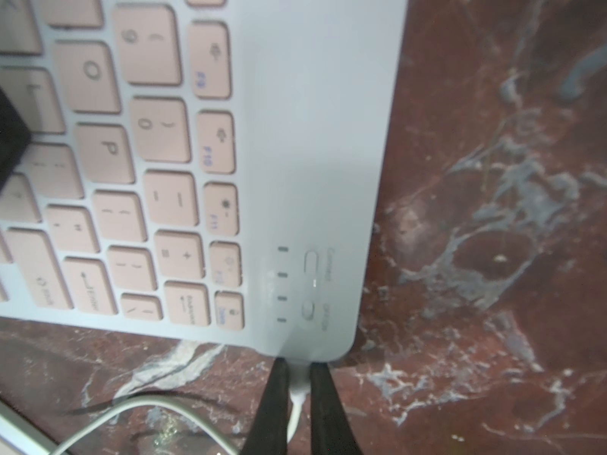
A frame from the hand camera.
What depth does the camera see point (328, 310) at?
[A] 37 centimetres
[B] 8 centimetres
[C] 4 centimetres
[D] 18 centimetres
B
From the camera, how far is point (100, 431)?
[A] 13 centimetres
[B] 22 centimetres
A
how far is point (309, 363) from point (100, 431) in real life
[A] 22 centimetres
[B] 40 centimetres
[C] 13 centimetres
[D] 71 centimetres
C
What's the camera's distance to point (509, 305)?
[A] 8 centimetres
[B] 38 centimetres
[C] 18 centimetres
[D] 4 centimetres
A
